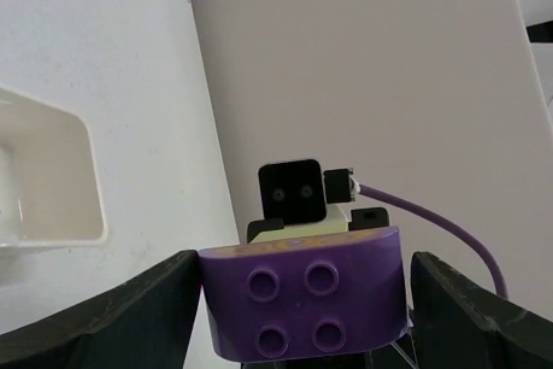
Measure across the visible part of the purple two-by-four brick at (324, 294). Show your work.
Physical span ≈ 5.9 cm
Opposite edges: (208, 308), (403, 286)
Span in pixels = √((403 − 208)² + (308 − 286)²) = 196 px
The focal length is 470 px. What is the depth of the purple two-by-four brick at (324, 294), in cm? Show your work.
Distance = focal length × physical span / span in pixels = 470 × 5.9 / 196 = 14.1 cm
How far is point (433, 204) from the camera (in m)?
0.771
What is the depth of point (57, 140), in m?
0.339
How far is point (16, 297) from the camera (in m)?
0.319
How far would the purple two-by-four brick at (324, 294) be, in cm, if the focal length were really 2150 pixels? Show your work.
Distance = focal length × physical span / span in pixels = 2150 × 5.9 / 196 = 64.7 cm
